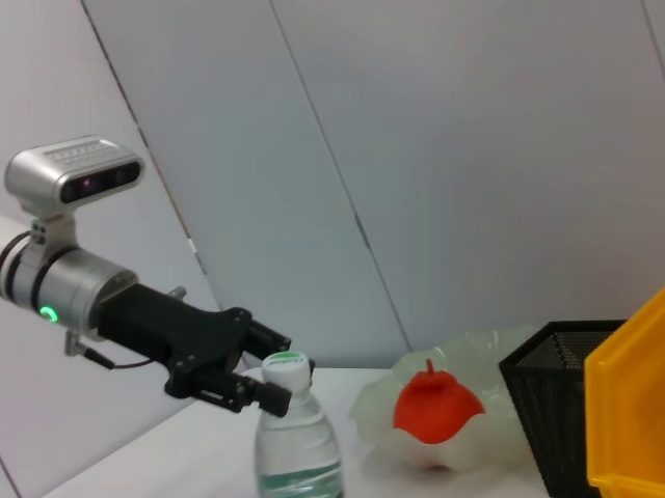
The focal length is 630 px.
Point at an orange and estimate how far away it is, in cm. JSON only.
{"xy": [437, 406], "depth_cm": 55.8}
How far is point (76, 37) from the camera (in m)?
1.017
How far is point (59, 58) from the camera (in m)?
0.995
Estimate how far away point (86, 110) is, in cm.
101.4
